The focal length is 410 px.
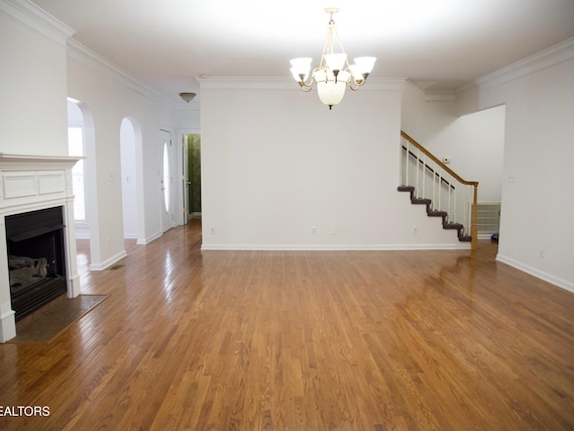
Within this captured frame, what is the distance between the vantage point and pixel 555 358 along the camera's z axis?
2982 mm

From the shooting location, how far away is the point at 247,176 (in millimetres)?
6632

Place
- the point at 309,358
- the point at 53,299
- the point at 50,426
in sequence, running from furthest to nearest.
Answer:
the point at 53,299
the point at 309,358
the point at 50,426

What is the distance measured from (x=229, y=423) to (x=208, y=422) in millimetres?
117

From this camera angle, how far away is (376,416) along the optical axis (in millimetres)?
2294

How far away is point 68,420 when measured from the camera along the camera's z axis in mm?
2211

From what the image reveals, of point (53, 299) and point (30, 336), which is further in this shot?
point (53, 299)

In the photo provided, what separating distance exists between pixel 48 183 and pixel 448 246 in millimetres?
5840

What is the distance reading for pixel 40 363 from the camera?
2.83m

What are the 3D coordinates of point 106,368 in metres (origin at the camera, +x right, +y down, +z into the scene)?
(-1.24, 1.05, 2.78)

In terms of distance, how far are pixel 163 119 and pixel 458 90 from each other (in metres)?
5.75

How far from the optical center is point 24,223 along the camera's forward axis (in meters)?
3.53

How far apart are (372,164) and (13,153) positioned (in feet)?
16.3

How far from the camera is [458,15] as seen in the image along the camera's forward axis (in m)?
3.71

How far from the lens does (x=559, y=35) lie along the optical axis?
4.34 m

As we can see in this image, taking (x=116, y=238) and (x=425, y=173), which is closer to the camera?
(x=116, y=238)

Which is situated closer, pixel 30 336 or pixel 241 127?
pixel 30 336

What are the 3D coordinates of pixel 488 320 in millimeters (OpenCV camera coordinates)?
(1831, 952, 3727)

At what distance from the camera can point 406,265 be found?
5.73 metres

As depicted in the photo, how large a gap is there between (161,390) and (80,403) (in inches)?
18.1

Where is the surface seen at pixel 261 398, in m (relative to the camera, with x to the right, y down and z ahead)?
(-0.15, 1.10, 2.47)

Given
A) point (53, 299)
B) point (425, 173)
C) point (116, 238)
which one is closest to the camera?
point (53, 299)

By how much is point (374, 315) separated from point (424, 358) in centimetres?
88
